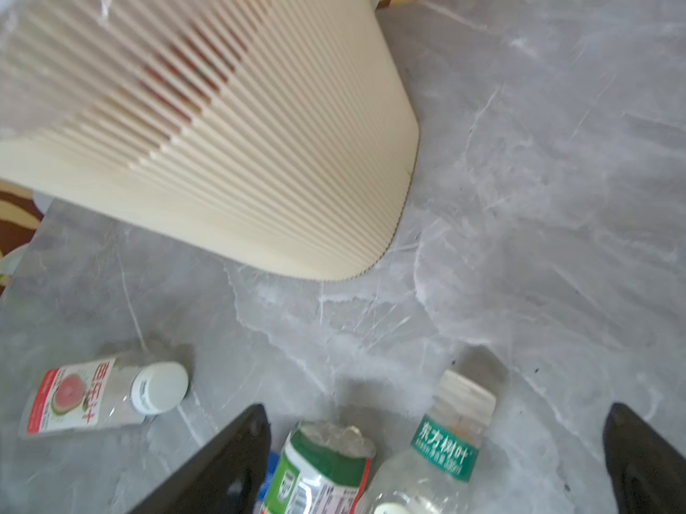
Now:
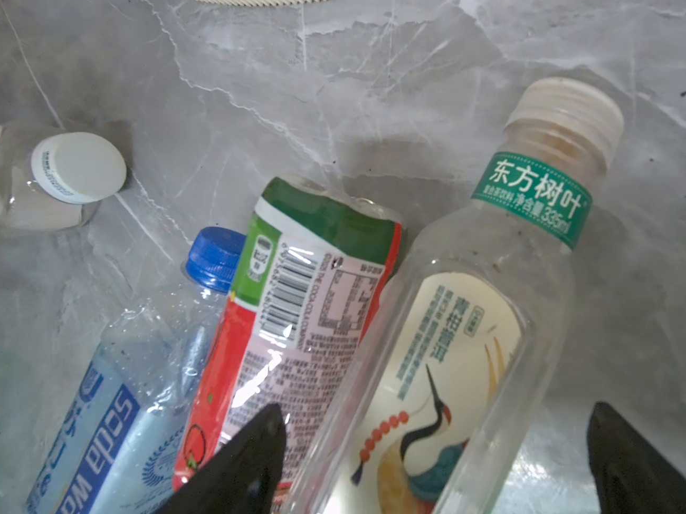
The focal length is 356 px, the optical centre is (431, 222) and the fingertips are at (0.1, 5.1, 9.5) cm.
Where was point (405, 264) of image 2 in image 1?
[368, 491]
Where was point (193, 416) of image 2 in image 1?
out of view
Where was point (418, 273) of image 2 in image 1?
[374, 502]
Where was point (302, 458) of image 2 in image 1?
out of view
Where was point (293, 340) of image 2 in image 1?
out of view
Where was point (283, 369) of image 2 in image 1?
out of view
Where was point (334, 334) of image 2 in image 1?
out of view
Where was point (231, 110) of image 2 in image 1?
[268, 347]
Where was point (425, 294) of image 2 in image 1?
out of view
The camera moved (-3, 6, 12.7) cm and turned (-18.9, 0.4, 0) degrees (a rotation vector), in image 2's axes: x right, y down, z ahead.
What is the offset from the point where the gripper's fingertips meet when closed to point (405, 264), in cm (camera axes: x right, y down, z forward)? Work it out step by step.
Match in image 1: (368, 491)
Lens distortion: small, but non-square pixels can throw off triangulation
Estimated depth ≈ 11.7 cm
Right of the camera = (x − centre x) × depth ÷ focal length = (405 − 431) × 11.7 ÷ 356 = -0.9 cm
Down from the camera = (y − centre y) × depth ÷ focal length = (264 − 222) × 11.7 ÷ 356 = 1.4 cm
From the fingertips = (right, down, depth) − fingertips = (-0.9, 1.4, 11.7) − (0.1, 5.1, 9.5) = (-1.0, -3.7, 2.2) cm
Between the fingers? no
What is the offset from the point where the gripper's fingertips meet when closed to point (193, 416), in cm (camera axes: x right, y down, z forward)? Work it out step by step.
Match in image 1: out of view, so can't triangulate
Estimated depth ≈ 12.9 cm
Right of the camera ≈ -8.6 cm
Down from the camera ≈ 6.6 cm
From the fingertips = (right, down, depth) − fingertips = (-8.6, 6.6, 12.9) − (0.1, 5.1, 9.5) = (-8.7, 1.5, 3.4) cm
Between the fingers? no
